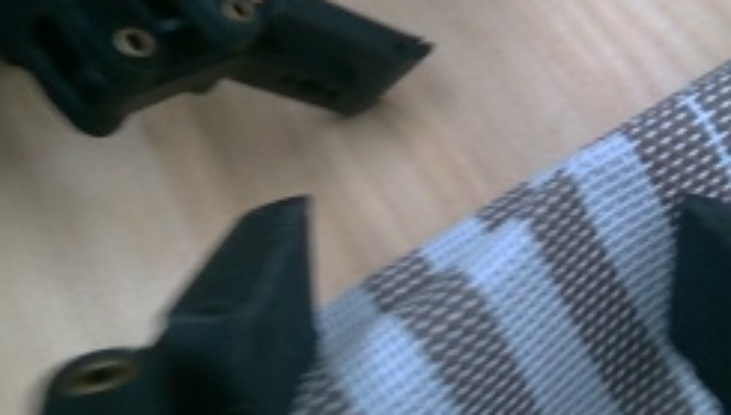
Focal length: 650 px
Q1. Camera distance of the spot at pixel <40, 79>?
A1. ~11.2 centimeters

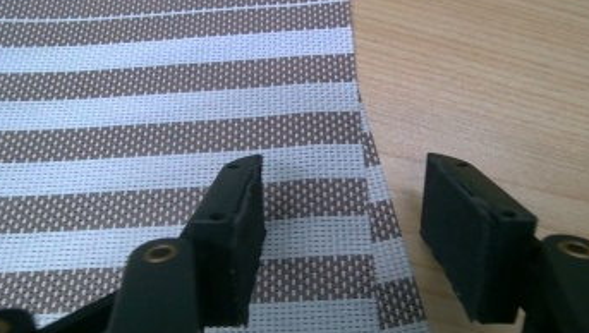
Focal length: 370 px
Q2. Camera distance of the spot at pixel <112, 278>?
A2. ~11.0 centimeters

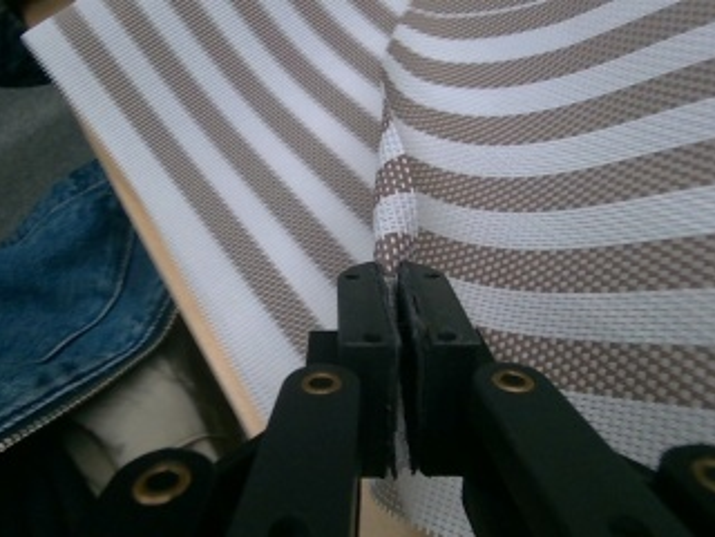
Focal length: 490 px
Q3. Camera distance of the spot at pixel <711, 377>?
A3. ~9.8 centimeters

